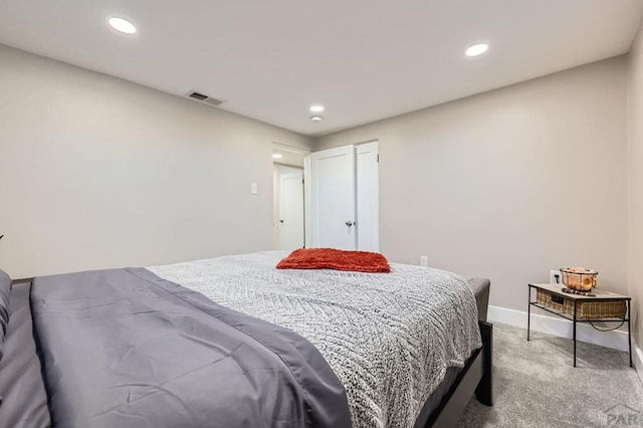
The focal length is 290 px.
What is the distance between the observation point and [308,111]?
3.21 metres

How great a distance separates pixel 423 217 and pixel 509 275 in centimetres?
98

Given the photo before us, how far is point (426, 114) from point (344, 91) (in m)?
1.06

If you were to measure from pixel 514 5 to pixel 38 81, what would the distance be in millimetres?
3200

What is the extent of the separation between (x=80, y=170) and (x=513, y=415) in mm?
3274

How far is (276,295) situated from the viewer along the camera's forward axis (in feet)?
3.55

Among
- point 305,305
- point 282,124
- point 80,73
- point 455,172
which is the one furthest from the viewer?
point 282,124

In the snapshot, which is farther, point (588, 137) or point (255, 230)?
point (255, 230)

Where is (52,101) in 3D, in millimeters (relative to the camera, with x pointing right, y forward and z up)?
(-2008, 2137, 837)

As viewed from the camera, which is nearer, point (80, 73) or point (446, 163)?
point (80, 73)

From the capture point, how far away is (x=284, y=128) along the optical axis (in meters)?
3.83

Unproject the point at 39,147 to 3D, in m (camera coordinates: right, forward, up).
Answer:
(-2.05, 2.08, 0.49)

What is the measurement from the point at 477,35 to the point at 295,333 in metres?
2.17

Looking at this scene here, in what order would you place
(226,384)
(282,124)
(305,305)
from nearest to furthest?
(226,384)
(305,305)
(282,124)

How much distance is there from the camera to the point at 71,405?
17.0 inches

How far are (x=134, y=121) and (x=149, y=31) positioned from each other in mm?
957

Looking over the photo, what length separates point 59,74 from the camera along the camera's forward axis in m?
2.17

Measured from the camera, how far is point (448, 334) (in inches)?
43.6

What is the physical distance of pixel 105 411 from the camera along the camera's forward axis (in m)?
0.42

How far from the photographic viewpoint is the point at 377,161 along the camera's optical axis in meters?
3.60

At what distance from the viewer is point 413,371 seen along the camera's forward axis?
86cm

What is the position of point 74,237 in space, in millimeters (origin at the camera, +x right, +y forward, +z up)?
(-1905, 2209, -182)

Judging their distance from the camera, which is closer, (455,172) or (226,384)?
(226,384)
